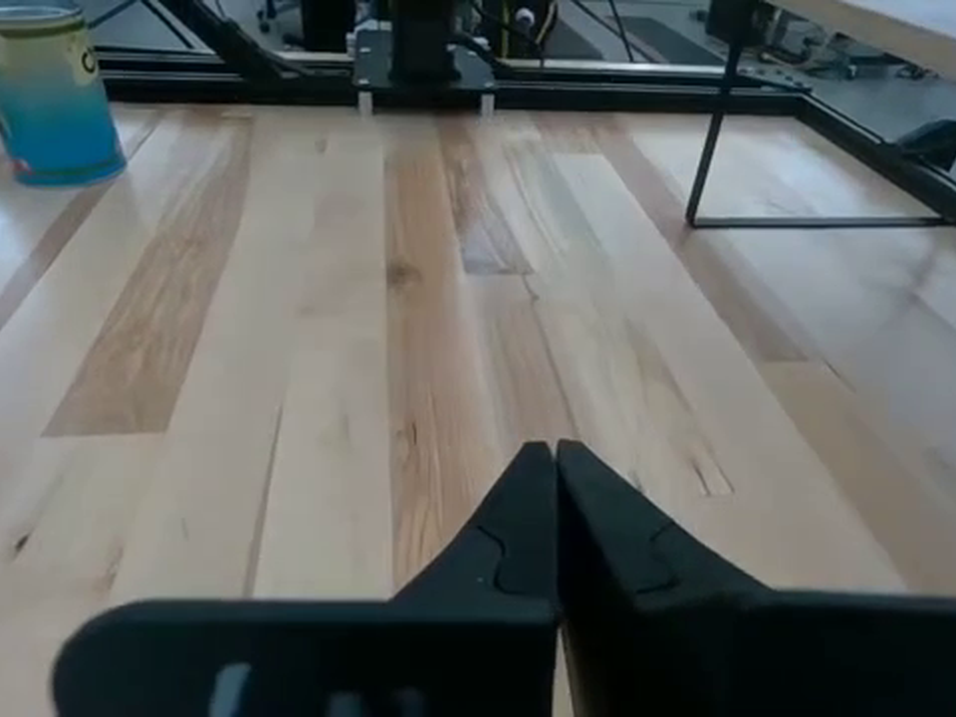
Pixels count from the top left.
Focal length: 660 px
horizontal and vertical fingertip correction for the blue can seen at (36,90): Left 26.9cm, up 7.2cm.
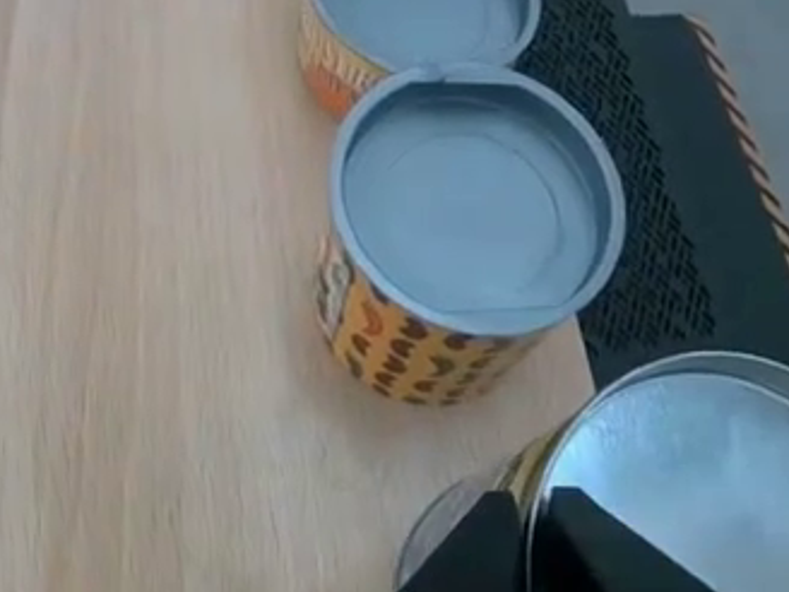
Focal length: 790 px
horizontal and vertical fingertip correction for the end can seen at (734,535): Right 2.8cm, down 0.2cm.
